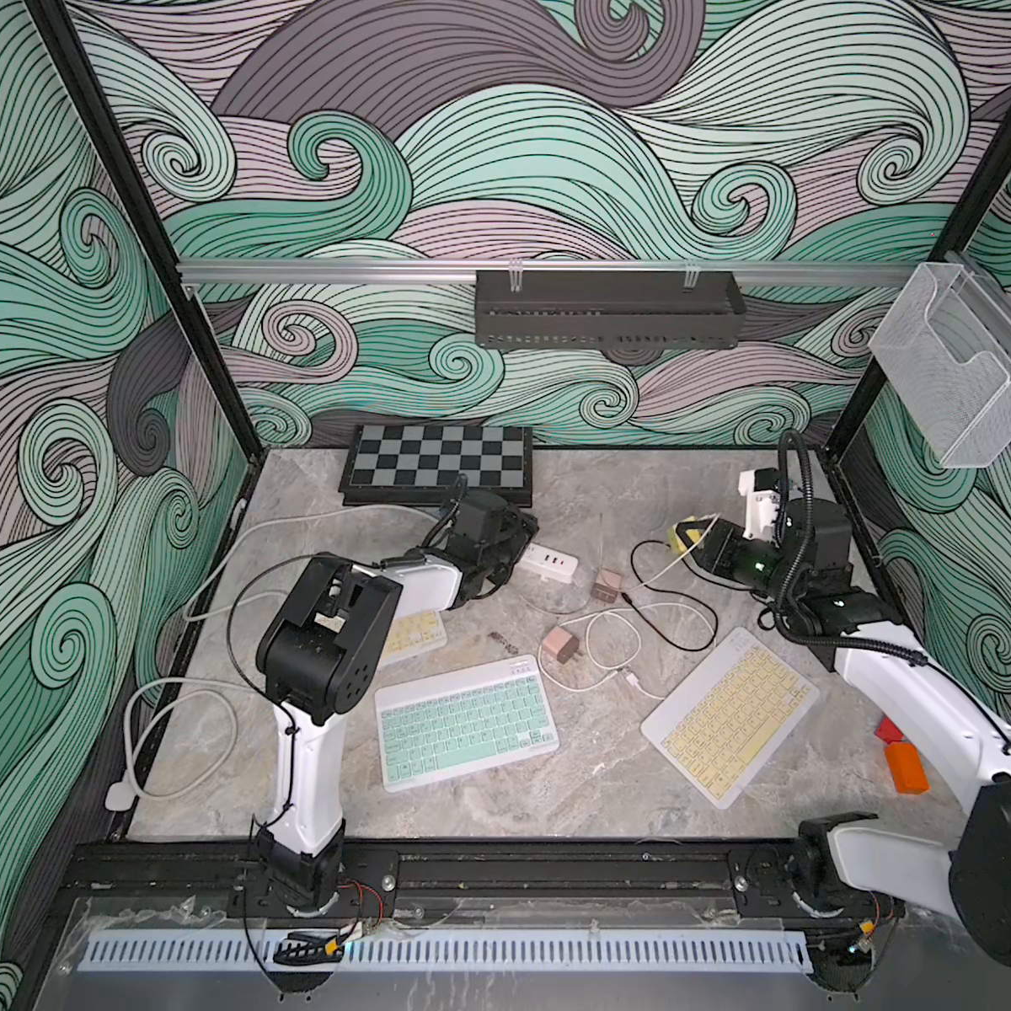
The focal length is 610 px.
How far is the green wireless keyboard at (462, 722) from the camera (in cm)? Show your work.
Opposite edges: (450, 670), (473, 773)
Physical span: about 14.9 cm
Span in pixels = sqrt((473 - 450)^2 + (773 - 670)^2) = 106 px
Depth = focal length * physical span / span in pixels = 610 * 14.9 / 106 = 85.7 cm
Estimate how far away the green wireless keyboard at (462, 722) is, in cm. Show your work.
Opposite edges: (377, 741), (548, 703)
Physical span: about 24.9 cm
Span in pixels = sqrt((548 - 377)^2 + (741 - 703)^2) = 175 px
Depth = focal length * physical span / span in pixels = 610 * 24.9 / 175 = 86.8 cm
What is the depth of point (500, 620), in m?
0.99
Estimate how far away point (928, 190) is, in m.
0.89
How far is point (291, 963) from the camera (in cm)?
70.9
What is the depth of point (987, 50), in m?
0.76
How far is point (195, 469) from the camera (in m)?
1.07
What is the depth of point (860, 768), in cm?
84.1
